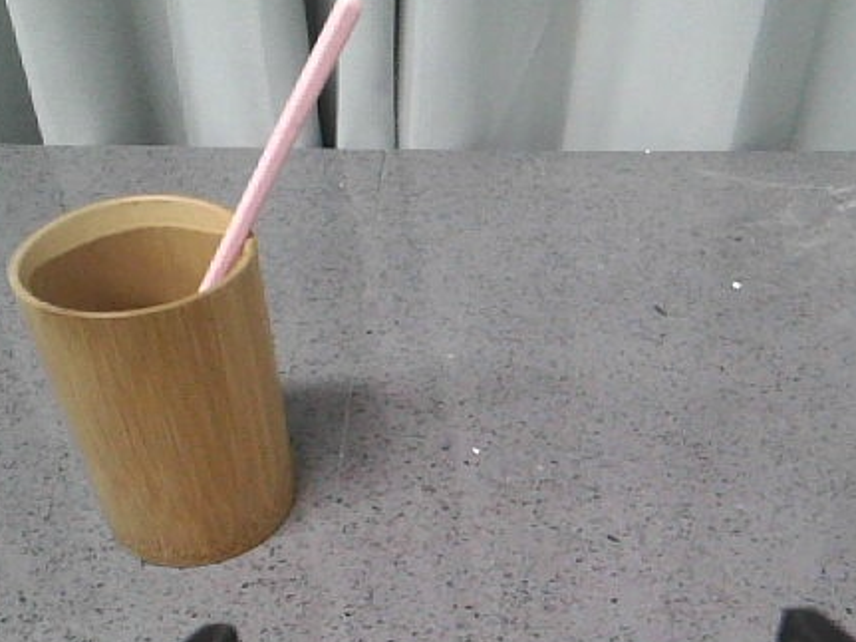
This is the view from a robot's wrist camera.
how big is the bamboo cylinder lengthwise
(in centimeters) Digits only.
14.6
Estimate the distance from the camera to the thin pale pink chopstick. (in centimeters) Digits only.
31.1
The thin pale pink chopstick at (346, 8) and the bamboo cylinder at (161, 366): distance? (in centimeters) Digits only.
13.1
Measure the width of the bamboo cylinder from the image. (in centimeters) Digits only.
7.7
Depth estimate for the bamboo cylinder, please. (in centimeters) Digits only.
33.2
